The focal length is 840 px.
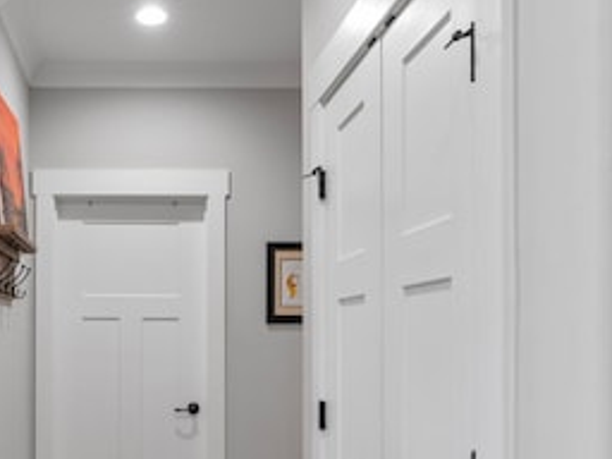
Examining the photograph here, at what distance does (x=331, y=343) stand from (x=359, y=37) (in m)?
0.90

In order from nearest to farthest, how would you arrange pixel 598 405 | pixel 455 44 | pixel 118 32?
pixel 598 405 → pixel 455 44 → pixel 118 32

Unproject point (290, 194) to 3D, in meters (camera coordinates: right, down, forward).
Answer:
(-0.09, -0.18, 4.51)

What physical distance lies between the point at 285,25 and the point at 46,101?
1294mm

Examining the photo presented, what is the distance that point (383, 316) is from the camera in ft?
6.96

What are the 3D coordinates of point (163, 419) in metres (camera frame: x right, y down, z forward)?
(-0.74, 1.00, 4.29)

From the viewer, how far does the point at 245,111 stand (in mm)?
4513

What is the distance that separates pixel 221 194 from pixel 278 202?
310 mm

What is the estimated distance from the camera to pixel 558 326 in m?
1.25

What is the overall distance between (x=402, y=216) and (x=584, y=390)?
0.88 m

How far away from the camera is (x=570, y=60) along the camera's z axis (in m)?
1.25

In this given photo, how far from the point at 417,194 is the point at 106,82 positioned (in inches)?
111

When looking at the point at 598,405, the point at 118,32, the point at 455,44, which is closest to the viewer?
the point at 598,405

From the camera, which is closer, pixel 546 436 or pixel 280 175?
pixel 546 436

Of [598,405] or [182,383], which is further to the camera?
[182,383]

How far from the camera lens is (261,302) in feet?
14.6

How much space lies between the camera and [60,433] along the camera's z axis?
13.6 ft

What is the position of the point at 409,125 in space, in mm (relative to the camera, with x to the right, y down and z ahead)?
(216, -222, 1954)

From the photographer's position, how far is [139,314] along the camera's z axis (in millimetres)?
4333

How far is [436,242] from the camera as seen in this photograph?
1764 mm

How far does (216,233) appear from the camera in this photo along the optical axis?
4385 millimetres

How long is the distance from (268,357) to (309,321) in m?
1.61

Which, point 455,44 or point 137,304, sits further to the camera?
point 137,304
